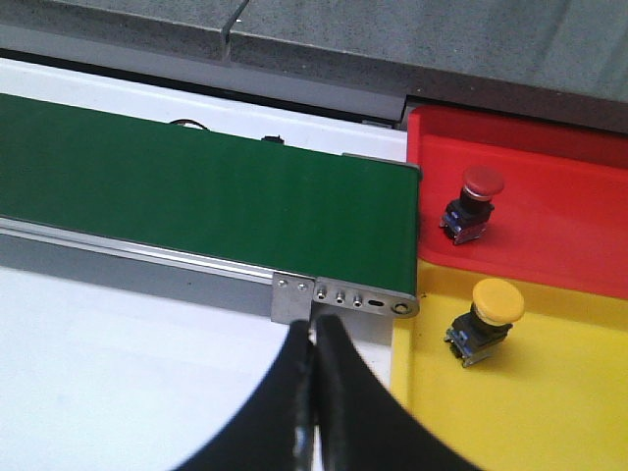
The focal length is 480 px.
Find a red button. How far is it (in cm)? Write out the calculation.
Location: (483, 181)
Opposite edges: (463, 181), (503, 181)
Size in the image = 503 - 463 = 40 px
Real size ~ 3.6 cm
Distance from the camera = focal length * real size / size in the image = 480 * 3.6 / 40 = 43.2 cm
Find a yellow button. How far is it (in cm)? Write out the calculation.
Location: (497, 301)
Opposite edges: (474, 302), (523, 302)
Size in the image = 523 - 474 = 49 px
Real size ~ 3.5 cm
Distance from the camera = focal length * real size / size in the image = 480 * 3.5 / 49 = 34.3 cm
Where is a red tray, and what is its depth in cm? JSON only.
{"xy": [556, 233], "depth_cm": 51.3}
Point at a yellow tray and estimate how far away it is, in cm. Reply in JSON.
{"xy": [544, 404], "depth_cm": 38.4}
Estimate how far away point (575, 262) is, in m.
0.486
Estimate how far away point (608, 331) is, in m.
0.434
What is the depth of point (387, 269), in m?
0.378
